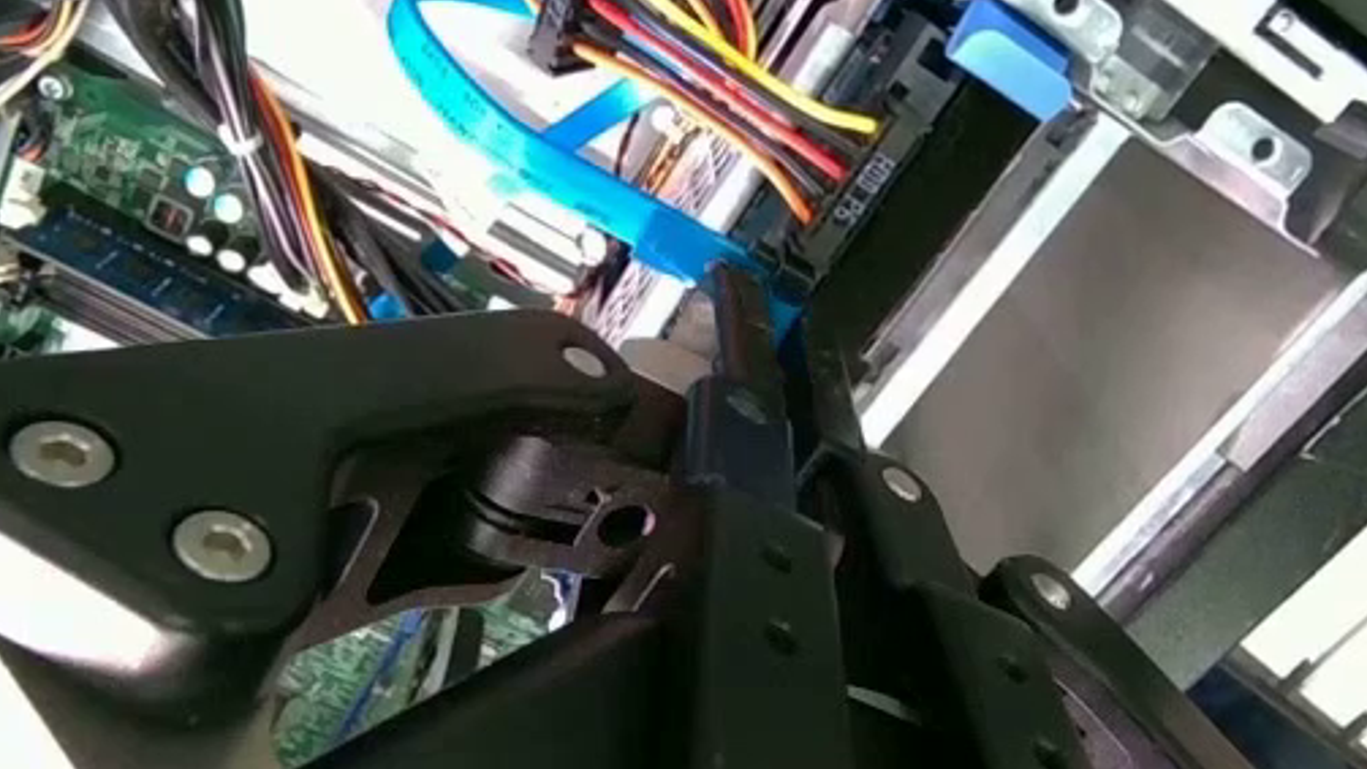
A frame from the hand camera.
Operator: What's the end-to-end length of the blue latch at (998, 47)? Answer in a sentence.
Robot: The physical length of the blue latch at (998, 47) comes to roughly 2 cm.
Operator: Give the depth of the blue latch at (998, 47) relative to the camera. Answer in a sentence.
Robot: The blue latch at (998, 47) has a depth from the camera of 14 cm.
